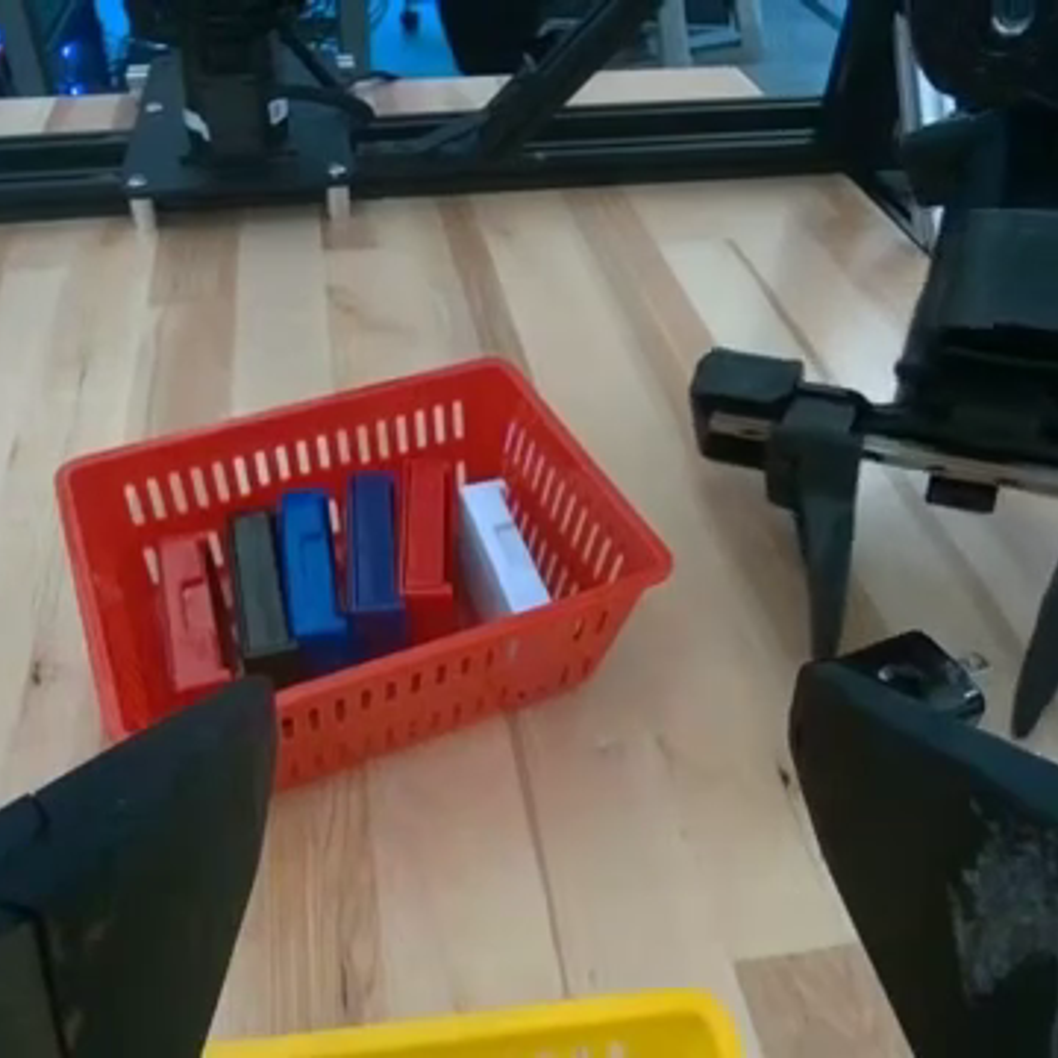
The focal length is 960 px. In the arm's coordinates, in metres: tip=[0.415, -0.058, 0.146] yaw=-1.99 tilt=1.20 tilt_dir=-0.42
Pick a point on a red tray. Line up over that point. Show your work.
Red tray: at (351, 589)
Where the gripper would land: (520, 1038)
Offset right in the image ≈ -0.044 m
Offset up in the image ≈ 0.133 m
Image right, in the arm's axes = (cos(yaw), sin(yaw)) = (cos(-1.99), sin(-1.99)) = (-0.407, -0.913)
Image up, in the arm's axes = (-sin(yaw), cos(yaw)) = (0.913, -0.407)
Move = offset right * image right + offset up * image up = -0.044 * (-0.407, -0.913) + 0.133 * (0.913, -0.407) = (0.139, -0.014) m
Goal = tip + move = (0.415, -0.058) + (0.139, -0.014) = (0.554, -0.072) m
Length of the move = sqrt(0.139^2 + (-0.014)^2) = 0.140 m
Lined up before the move (within 0.02 m)? 0.140 >= 0.02, so no
